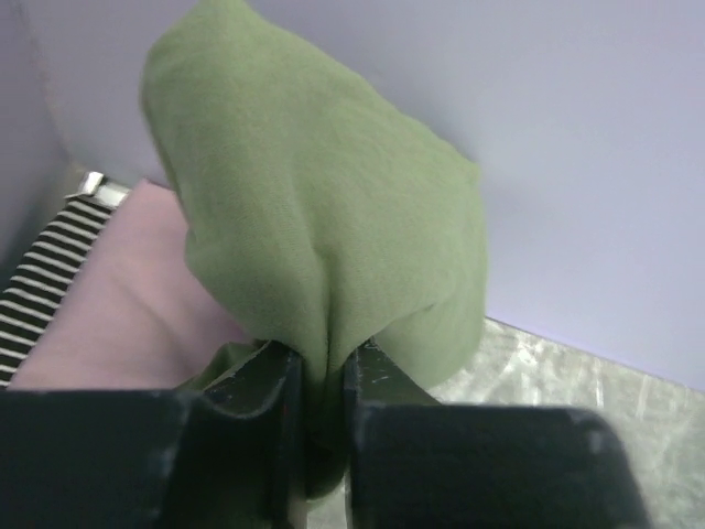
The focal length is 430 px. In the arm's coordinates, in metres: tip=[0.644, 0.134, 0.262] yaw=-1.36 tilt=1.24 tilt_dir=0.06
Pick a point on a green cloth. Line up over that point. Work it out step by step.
Green cloth: at (334, 214)
Going straight down, the gripper lands at: (333, 318)
Offset right in the picture ≈ -0.009 m
Offset up in the picture ≈ 0.028 m
Picture right, in the arm's axes = (cos(yaw), sin(yaw)) = (cos(-1.36), sin(-1.36)) = (0.209, -0.978)
Picture up, in the arm's axes = (-sin(yaw), cos(yaw)) = (0.978, 0.209)
Move = offset right × picture right + offset up × picture up = -0.009 × (0.209, -0.978) + 0.028 × (0.978, 0.209) = (0.026, 0.015) m
New position = tip + move = (0.644, 0.134) + (0.026, 0.015) = (0.670, 0.149) m
Distance to move = √(0.026² + 0.015²) = 0.030 m
Lined up before the move (within 0.02 m)? 0.030 ≥ 0.02, so no
